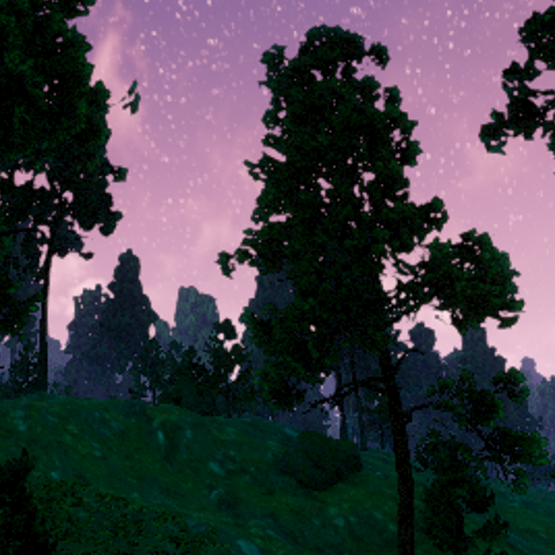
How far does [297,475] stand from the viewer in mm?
49649

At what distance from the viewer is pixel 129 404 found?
170 feet

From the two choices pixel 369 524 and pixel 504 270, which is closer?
pixel 504 270

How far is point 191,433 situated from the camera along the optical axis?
166ft

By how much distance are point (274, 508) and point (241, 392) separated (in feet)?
79.1

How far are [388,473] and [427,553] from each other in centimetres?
1912

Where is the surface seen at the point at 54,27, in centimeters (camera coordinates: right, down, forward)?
(-565, -637, 1560)

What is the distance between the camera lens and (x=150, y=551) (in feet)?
108

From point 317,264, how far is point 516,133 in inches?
837

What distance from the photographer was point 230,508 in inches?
1745

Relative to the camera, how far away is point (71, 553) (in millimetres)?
28087

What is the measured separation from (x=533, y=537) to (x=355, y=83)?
162 feet

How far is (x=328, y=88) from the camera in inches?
906

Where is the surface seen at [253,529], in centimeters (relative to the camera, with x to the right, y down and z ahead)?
(-193, 1488, 4196)

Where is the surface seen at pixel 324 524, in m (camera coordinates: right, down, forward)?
(2.29, 15.38, 45.24)

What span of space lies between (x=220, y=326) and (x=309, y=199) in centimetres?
4842

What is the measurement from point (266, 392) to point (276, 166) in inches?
299

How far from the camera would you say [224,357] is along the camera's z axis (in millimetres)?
67127

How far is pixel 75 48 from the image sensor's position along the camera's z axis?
1562 cm
